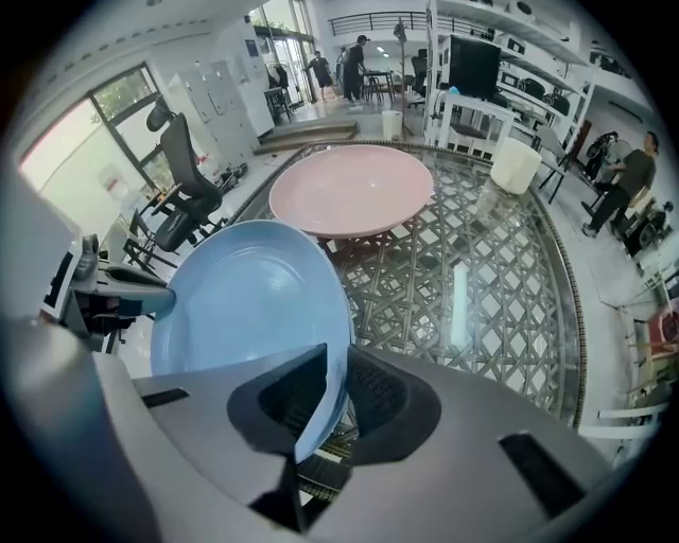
The estimated depth of the point at x=449, y=153 from the camera is 29.7 cm.
Looking through the camera, the point at x=464, y=363 is about 12.2 cm away.
The point at x=403, y=262 sits 19.0 cm from the camera.
